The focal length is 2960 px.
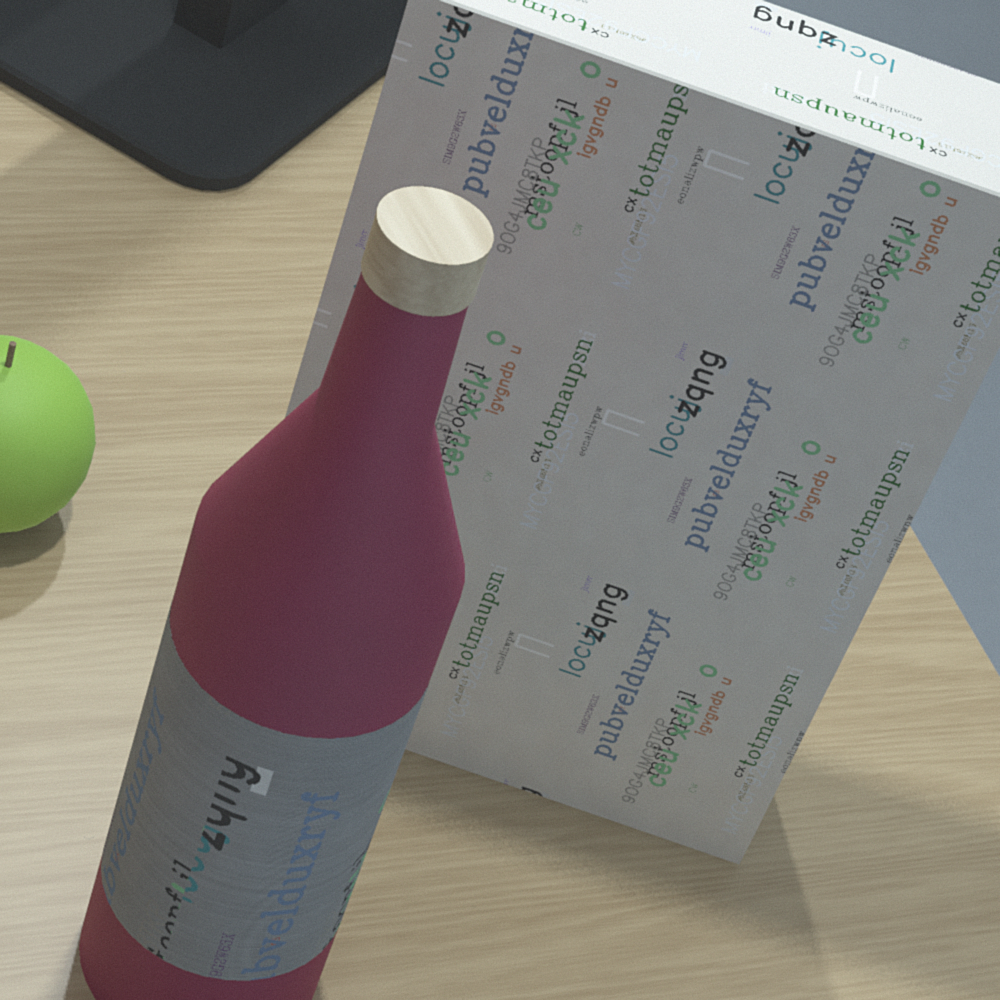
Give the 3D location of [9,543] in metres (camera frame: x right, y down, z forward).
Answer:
(-0.173, 0.015, 1.042)

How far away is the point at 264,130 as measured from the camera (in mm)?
1239

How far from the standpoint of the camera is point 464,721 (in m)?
1.006

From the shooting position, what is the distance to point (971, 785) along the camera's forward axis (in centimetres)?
108.4

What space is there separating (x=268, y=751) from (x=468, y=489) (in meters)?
0.156

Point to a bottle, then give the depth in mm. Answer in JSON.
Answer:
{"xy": [296, 650], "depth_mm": 786}

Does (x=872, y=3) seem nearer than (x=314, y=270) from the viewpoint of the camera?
No

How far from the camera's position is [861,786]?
1068 mm

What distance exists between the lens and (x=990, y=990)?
3.326 ft

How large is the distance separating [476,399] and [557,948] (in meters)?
0.190

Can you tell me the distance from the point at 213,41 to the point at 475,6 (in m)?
0.461

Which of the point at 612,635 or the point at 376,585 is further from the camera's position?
the point at 612,635

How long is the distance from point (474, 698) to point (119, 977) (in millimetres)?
167

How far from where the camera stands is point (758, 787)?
99.8 cm

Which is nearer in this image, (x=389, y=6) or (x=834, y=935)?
(x=834, y=935)

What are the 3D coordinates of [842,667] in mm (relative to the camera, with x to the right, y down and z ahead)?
(128, 63, 1111)

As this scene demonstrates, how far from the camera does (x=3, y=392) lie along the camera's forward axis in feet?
3.292

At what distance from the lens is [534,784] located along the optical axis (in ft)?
3.343
